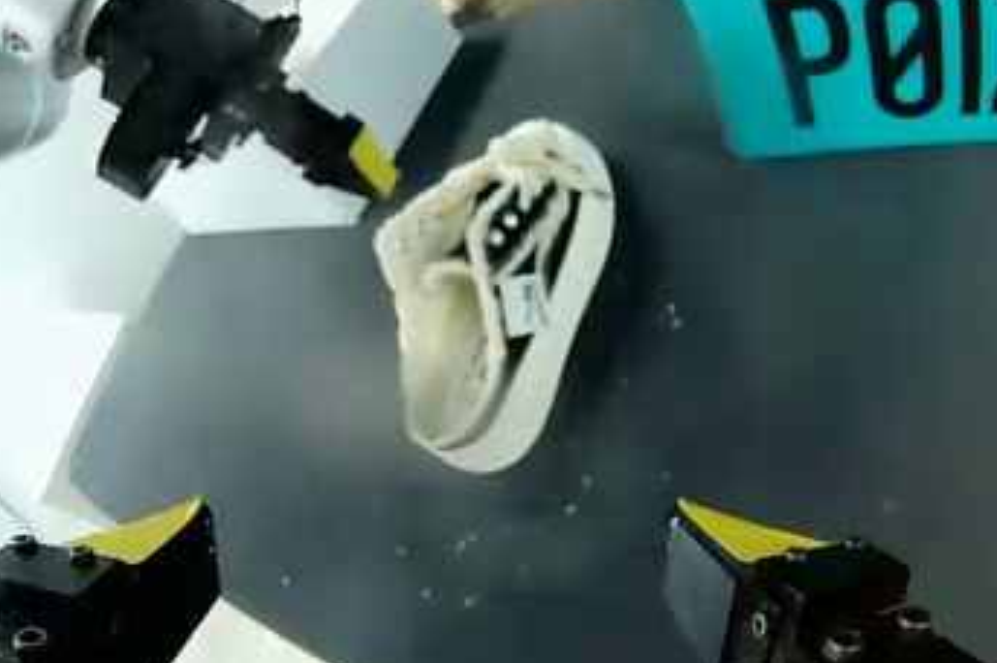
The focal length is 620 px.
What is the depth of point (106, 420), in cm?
71.2
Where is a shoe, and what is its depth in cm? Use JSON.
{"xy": [495, 292], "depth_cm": 35.0}
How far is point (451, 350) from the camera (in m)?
0.387
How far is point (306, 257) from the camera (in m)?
0.627
